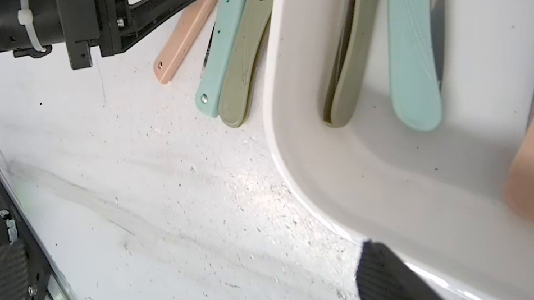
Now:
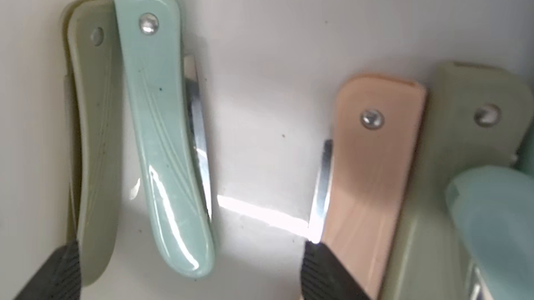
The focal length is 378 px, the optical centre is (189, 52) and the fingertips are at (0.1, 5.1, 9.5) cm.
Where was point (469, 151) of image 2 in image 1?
out of view
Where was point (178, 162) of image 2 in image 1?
[421, 39]
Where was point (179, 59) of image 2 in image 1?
out of view
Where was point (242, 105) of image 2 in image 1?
[477, 4]
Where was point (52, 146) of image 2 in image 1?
[330, 23]
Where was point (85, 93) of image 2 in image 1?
out of view
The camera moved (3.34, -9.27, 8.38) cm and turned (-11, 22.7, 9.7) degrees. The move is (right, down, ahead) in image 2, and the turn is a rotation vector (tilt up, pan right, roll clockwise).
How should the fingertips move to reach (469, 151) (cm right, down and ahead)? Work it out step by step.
Match in image 1: out of view, so can't triangulate
Estimated depth ≈ 10.0 cm
Right of the camera ≈ 7.4 cm
Down from the camera ≈ 2.4 cm
Offset = (right, down, depth) - fingertips = (7.4, 2.4, 10.0) - (0.1, 5.1, 9.5) = (7.3, -2.7, 0.5) cm
Would closing now pinch that exact spot? no
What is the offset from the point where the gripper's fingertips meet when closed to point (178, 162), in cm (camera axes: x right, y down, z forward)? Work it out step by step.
Match in image 1: (421, 39)
Lens distortion: small
With the camera's turn undone = (421, 39) rotated by (11, -22.7, -9.7) degrees = (242, -52)
Parallax in y = -52 - 162 = -214 px
Pixels from centre = -52 - 52 = -104 px
Depth = (focal length · move down - pixels from centre · move ahead) / parallax = (378 · (-9.27) - (-104) · 8.38) / (-214) = (-3504.06 - (-871.52)) / (-214) = -2632.54 / (-214) = 12.3 cm
Right of the camera ≈ -0.4 cm
Down from the camera ≈ 3.3 cm
Offset = (right, down, depth) - fingertips = (-0.4, 3.3, 12.3) - (0.1, 5.1, 9.5) = (-0.5, -1.8, 2.8) cm
Would closing now pinch that exact spot? no
